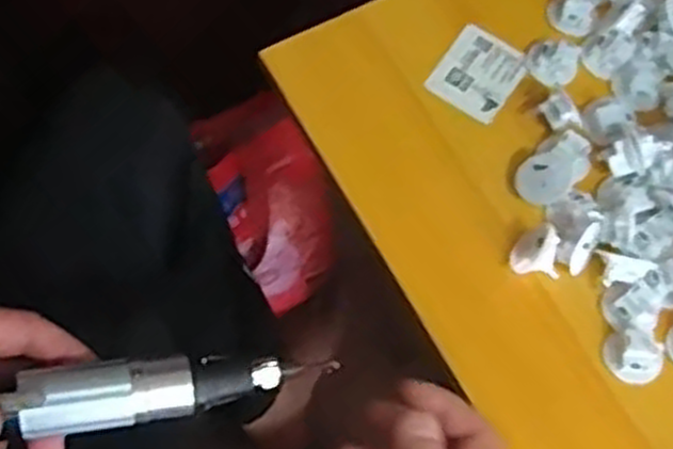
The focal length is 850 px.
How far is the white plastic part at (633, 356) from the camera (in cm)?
49.4
